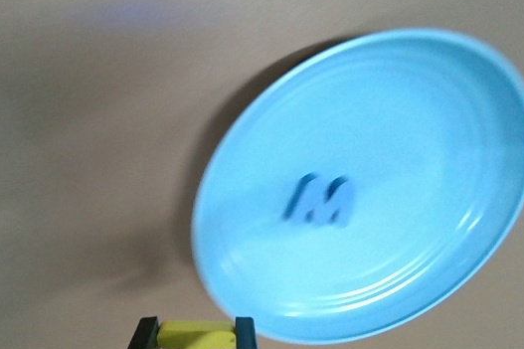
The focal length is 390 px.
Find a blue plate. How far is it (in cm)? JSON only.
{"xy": [366, 184], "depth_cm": 22.5}
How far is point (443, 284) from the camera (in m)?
0.255
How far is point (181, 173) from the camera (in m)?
0.207
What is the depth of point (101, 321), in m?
0.247
